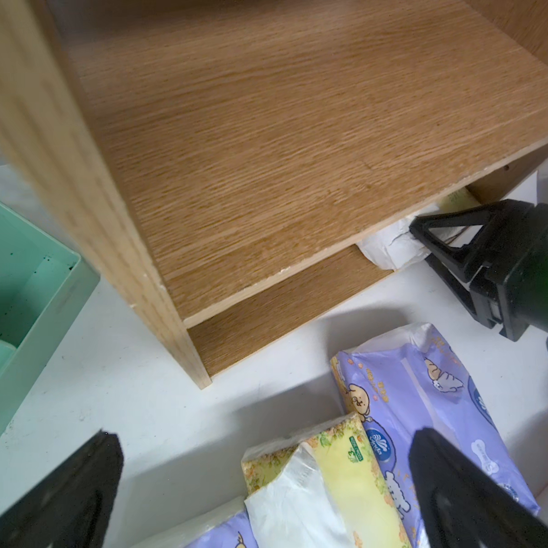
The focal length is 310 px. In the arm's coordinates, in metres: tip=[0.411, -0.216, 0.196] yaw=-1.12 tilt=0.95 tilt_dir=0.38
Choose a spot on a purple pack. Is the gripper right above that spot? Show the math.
Purple pack: at (405, 383)
Where the gripper would land: (247, 442)
Error right in the picture ≈ 0.120 m
Error up in the picture ≈ 0.037 m
Picture right, in the arm's axes = (cos(yaw), sin(yaw)) = (cos(-1.12), sin(-1.12)) = (0.436, -0.900)
Picture up, in the arm's axes = (-sin(yaw), cos(yaw)) = (0.900, 0.436)
Move = error right × picture right + error up × picture up = 0.120 × (0.436, -0.900) + 0.037 × (0.900, 0.436) = (0.086, -0.092) m
New position = tip + move = (0.411, -0.216) + (0.086, -0.092) = (0.497, -0.308) m
Length of the move = √(0.086² + (-0.092)²) = 0.126 m
Lined up (within 0.02 m)? 0.126 ≥ 0.02, so no
